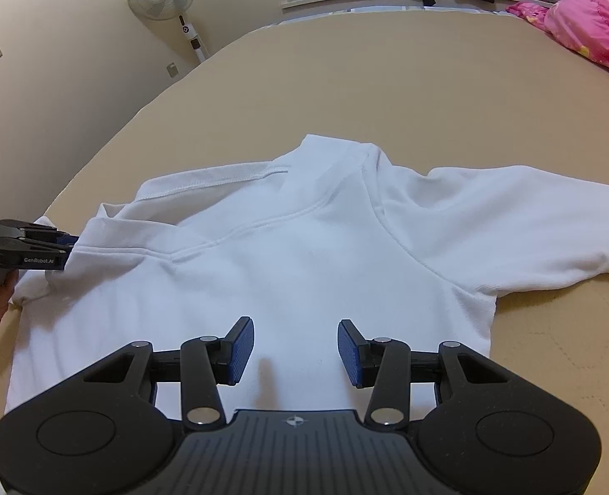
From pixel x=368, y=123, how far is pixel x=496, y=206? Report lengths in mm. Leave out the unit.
211

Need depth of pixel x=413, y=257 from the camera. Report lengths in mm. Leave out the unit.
187

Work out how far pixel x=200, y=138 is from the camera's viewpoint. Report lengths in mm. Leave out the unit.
459

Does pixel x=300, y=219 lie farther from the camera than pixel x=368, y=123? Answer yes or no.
no

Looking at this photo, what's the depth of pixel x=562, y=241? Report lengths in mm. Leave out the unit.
180

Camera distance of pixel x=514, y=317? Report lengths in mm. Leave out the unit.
175

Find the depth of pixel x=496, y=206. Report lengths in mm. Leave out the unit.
210

